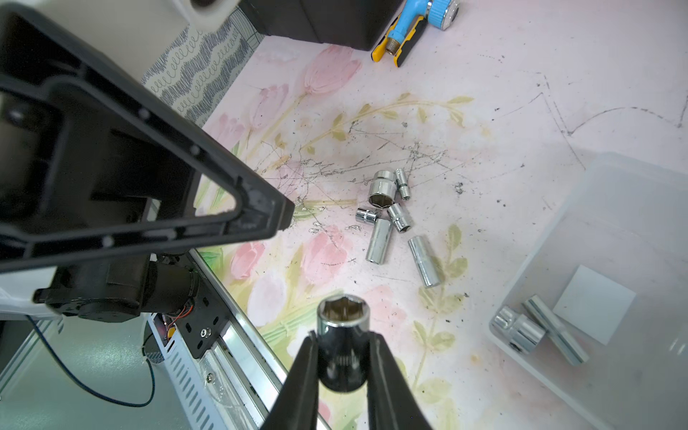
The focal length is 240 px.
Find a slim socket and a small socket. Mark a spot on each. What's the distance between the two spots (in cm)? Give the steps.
Slim socket: at (416, 242), depth ≈ 25.2 cm
Small socket: at (400, 218), depth ≈ 26.8 cm
Gap in the image plane ≈ 2.7 cm
Depth gap = 26.8 - 25.2 = 1.6 cm
Straight-line distance = sqrt(gap in the image plane^2 + depth gap^2) = sqrt(2.7^2 + 1.6^2) = 3.1 cm
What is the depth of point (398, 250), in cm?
27.2
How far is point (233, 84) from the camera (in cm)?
54.1
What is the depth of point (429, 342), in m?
0.230
